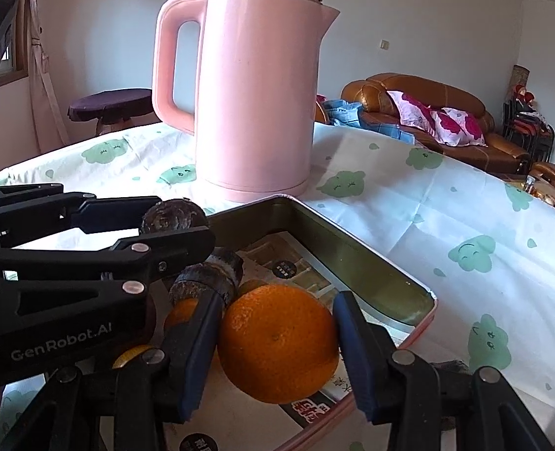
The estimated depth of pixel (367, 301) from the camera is 8 inches.
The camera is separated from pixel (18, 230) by 4 inches.
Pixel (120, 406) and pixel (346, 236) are 7 inches apart.
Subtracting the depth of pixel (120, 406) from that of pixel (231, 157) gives 10 inches.
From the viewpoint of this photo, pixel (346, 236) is 8 inches away.
